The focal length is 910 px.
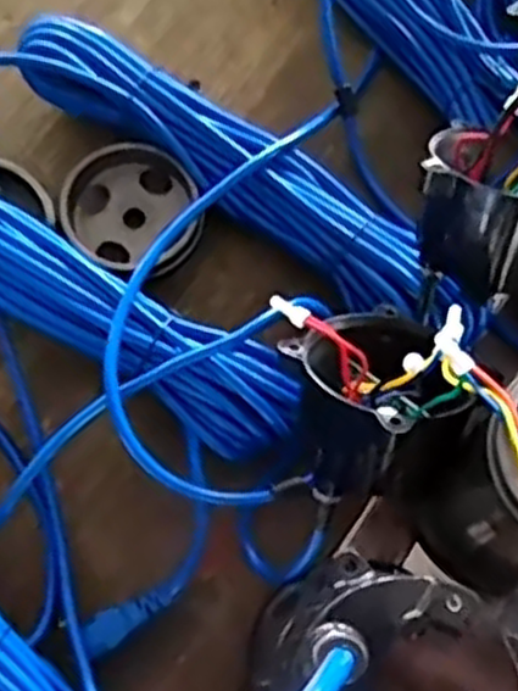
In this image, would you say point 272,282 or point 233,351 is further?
point 272,282

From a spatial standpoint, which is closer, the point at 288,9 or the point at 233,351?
the point at 233,351

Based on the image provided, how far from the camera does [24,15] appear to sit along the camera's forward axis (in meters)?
0.68

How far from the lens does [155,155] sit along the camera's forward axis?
0.63 m

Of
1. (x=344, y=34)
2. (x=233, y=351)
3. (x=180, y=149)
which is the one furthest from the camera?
(x=344, y=34)

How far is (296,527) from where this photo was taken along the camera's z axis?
0.56 meters

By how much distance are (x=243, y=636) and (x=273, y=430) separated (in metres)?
0.14

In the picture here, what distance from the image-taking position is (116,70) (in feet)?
1.99

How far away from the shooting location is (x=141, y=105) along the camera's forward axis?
60.3 cm

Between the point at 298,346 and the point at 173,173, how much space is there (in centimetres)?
21.1

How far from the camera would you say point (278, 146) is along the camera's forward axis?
1.966 ft

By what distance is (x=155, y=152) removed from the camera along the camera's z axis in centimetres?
61.9

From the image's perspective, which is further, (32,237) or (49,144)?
(49,144)

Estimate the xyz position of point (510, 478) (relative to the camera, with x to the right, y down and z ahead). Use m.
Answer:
(0.109, 0.057, 0.382)

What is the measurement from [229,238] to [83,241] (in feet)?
0.32

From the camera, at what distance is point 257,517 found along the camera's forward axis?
557mm

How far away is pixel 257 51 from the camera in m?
0.67

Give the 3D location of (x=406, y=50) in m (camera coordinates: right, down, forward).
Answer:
(0.103, -0.203, 0.641)

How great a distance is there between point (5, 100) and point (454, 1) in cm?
31.7

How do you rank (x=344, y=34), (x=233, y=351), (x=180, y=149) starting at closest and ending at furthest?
(x=233, y=351) < (x=180, y=149) < (x=344, y=34)

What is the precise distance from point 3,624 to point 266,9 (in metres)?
0.46

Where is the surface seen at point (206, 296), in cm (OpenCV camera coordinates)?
(-3.5, -3.2, 62.0)

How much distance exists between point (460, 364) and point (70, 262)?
259 mm
